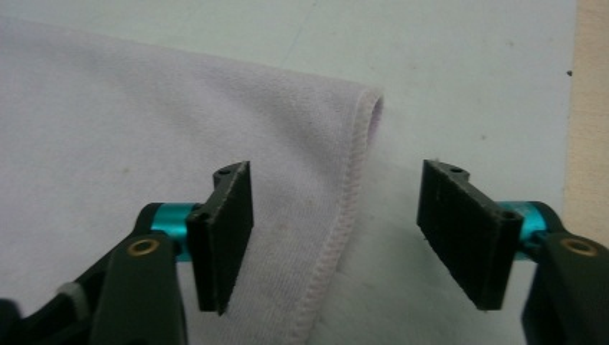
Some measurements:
**Question:** Can you tell if the surface at (298, 143) is more than 0.088m away from the camera?
**Answer:** yes

**Question:** The surface at (427, 74) vs the hem near (345, 209): is the first one nearer the camera?
**Answer:** no

**Question:** Distance between the surface at (201, 74) and the hem near (345, 209) please
**Answer:** Around 0.088m, point to point.

**Question:** nearer the camera? the surface at (214, 71) or the surface at (201, 275)
**Answer:** The surface at (201, 275) is closest.

**Question:** Where along the depth axis is the surface at (201, 74), counting from the camera?
**Answer:** Approximately 0.138m.

**Question:** I'd like to know which is nearer the camera: the surface at (174, 15) or the surface at (142, 246).
**Answer:** Looks like the surface at (142, 246).

**Question:** How far apart, point to point, are the surface at (427, 74) and the surface at (298, 143)?
**Answer:** The distance is about 0.074m.

**Question:** Measure the straight-line distance from the surface at (201, 275) to the surface at (174, 15).
**Answer:** I'd say 0.176m.

